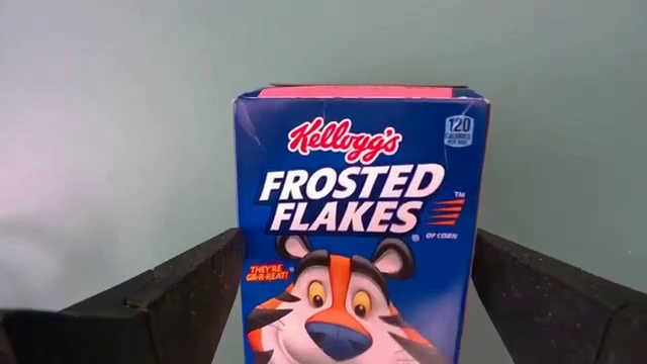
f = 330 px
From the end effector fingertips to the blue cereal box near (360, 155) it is 0.034 meters.
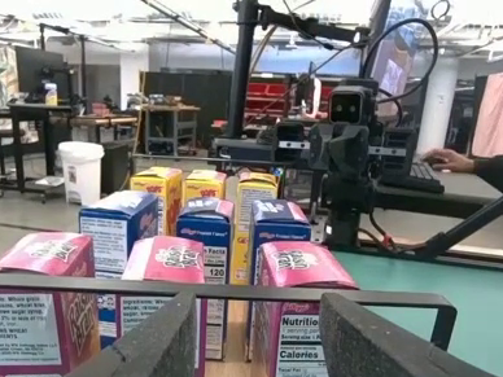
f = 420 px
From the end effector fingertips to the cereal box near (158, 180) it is 0.375 meters.
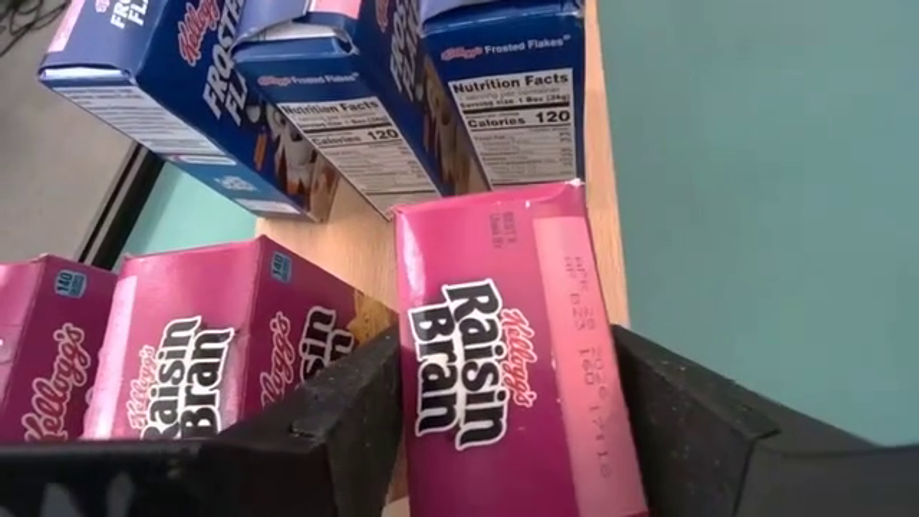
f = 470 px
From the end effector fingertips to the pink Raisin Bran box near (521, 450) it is 0.030 meters.
